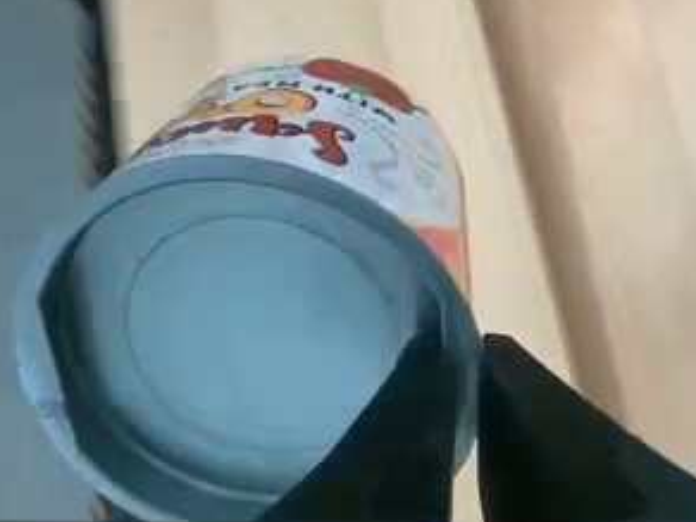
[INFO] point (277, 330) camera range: 11.4cm
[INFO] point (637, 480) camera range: 6.5cm
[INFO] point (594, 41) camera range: 33.9cm
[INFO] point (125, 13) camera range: 42.3cm
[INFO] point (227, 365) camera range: 11.7cm
